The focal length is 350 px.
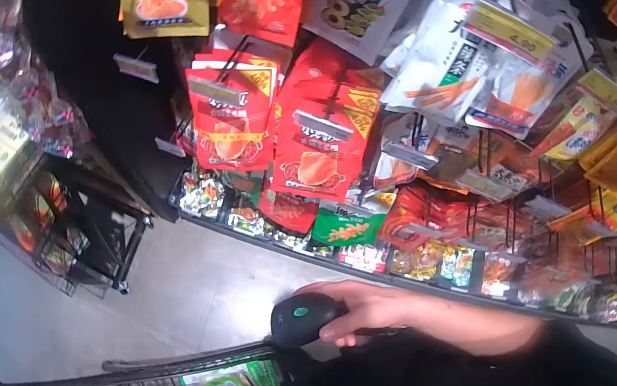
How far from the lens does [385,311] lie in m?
0.386

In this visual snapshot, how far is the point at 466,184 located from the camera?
58.0 cm

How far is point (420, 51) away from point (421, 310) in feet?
1.143

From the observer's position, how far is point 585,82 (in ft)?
0.942

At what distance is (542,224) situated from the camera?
1025 millimetres

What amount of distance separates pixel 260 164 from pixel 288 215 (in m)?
0.296

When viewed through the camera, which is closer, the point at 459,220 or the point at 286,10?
the point at 286,10

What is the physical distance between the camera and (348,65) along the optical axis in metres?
0.621

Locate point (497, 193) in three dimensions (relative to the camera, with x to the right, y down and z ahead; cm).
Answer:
(35.0, 0.3, 57.6)

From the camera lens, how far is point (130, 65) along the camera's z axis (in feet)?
1.763

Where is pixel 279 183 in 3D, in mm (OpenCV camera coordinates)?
(-63, -20, 764)

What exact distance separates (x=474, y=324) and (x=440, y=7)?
1.343ft

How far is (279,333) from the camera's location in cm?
41.5

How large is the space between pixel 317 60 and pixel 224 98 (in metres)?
0.206

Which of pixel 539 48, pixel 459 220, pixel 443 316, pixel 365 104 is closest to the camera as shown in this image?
pixel 539 48

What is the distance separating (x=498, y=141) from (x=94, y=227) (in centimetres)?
150.6

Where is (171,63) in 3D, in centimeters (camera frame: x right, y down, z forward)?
(-39.1, -35.3, 86.5)

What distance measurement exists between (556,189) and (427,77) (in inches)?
29.51

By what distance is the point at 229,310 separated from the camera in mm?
1327

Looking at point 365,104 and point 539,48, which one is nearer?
point 539,48

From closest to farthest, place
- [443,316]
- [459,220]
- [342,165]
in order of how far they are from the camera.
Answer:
[443,316], [342,165], [459,220]

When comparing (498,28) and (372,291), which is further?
(372,291)

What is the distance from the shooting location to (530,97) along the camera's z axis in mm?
500
